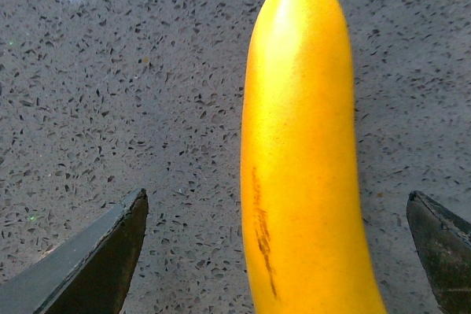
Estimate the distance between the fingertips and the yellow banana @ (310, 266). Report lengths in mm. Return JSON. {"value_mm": 24}
